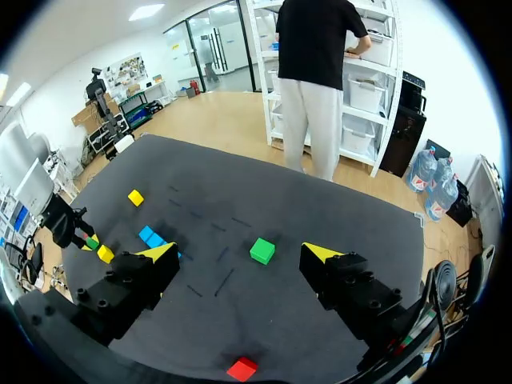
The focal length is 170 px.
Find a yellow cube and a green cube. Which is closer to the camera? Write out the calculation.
Yellow cube: at (136, 198), depth ≈ 40.0 cm
Green cube: at (262, 251), depth ≈ 25.3 cm
Compare the depths: 25.3 < 40.0
Answer: green cube
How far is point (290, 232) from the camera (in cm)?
29.9
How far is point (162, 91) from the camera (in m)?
3.254
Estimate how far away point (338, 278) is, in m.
0.059
